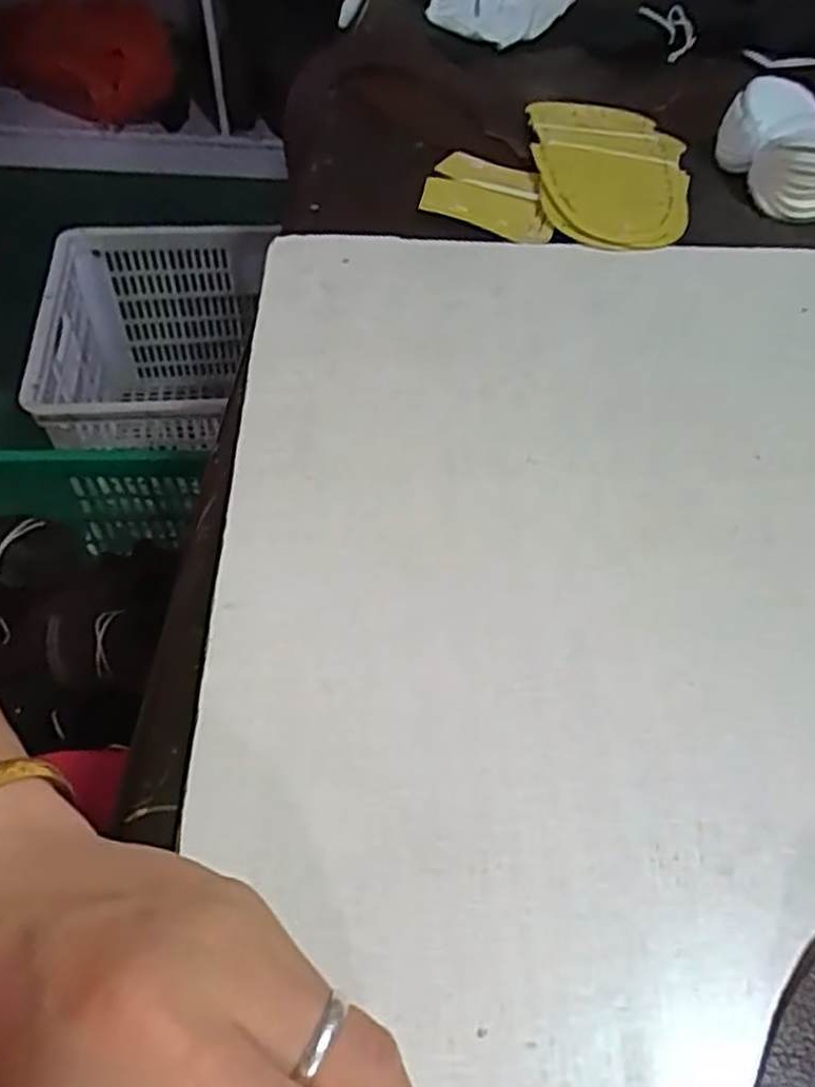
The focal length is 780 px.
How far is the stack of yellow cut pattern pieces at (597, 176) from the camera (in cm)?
51.3
